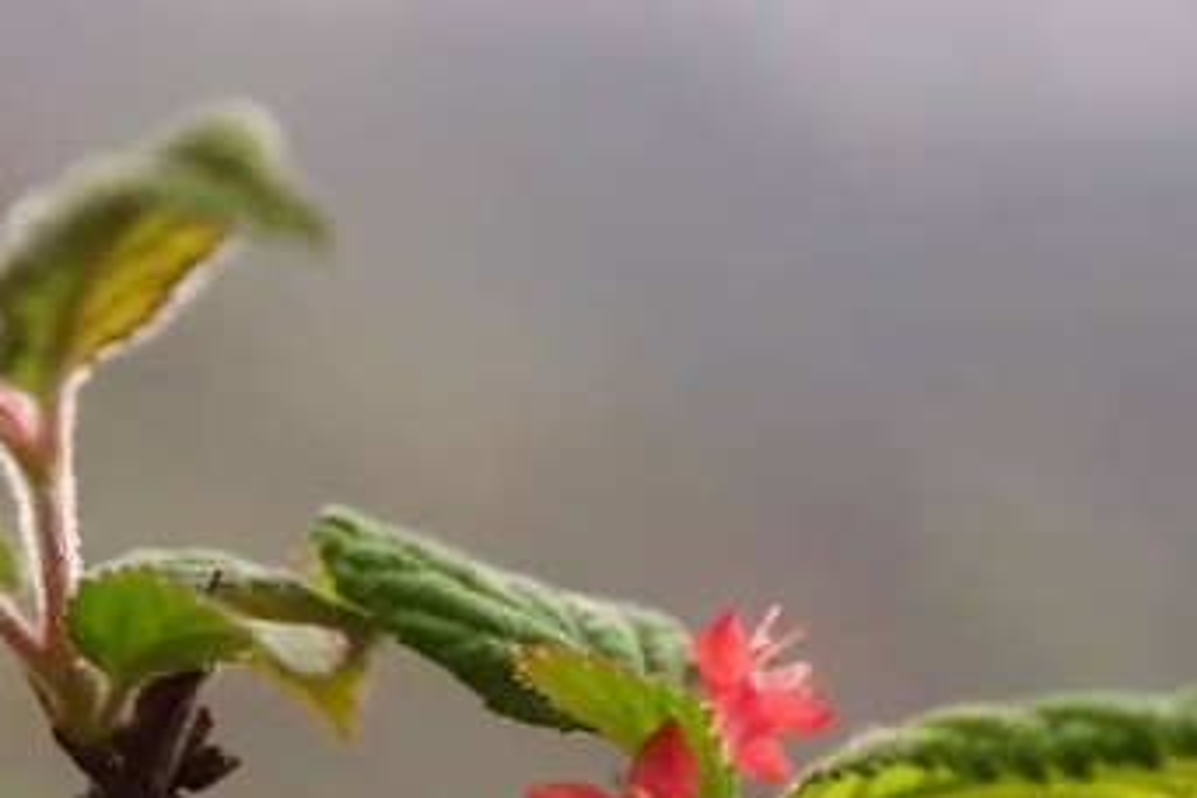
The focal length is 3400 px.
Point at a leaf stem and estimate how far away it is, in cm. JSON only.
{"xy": [57, 523], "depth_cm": 14.1}
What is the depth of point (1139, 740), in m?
0.124
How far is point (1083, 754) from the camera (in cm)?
12.6
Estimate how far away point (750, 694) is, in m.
0.158
